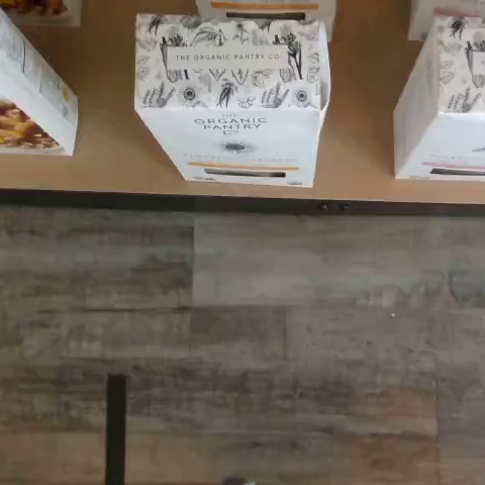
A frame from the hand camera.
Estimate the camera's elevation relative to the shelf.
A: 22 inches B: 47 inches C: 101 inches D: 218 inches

A

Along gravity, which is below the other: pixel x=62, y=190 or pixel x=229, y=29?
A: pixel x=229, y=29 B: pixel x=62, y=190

B

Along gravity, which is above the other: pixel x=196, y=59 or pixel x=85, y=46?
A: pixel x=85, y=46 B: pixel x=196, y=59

B

